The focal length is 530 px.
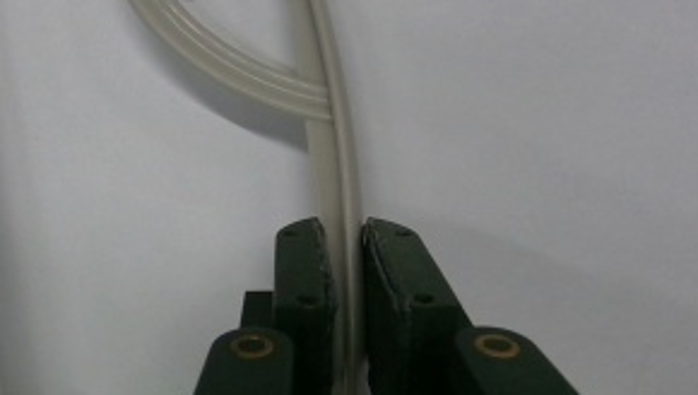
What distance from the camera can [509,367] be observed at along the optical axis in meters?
0.066

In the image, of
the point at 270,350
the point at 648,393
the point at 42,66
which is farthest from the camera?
the point at 42,66

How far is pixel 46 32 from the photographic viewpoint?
119 millimetres

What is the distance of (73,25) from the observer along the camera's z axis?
120mm

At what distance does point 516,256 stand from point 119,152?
8.0 cm

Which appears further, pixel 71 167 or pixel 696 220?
pixel 696 220

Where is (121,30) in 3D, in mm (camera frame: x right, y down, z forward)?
(-53, -39, 118)

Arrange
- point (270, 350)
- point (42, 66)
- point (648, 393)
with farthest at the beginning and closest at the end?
1. point (42, 66)
2. point (648, 393)
3. point (270, 350)

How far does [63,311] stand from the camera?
0.091 metres

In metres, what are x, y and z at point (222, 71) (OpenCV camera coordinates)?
(-0.026, -0.026, 0.108)

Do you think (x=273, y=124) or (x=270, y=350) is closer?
(x=270, y=350)

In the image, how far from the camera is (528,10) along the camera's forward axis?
11.4 centimetres

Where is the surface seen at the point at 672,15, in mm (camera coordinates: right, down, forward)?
(72, -40, 126)

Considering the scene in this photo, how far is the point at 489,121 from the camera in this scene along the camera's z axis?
4.08 inches

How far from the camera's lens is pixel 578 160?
0.339 feet

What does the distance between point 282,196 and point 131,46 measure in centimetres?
5.3

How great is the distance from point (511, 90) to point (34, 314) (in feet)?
0.329

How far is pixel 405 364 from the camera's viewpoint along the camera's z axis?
74 millimetres

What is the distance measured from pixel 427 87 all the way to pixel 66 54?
81mm

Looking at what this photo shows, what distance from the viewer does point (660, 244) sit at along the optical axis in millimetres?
123

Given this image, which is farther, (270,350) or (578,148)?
(578,148)

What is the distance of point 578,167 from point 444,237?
0.029m
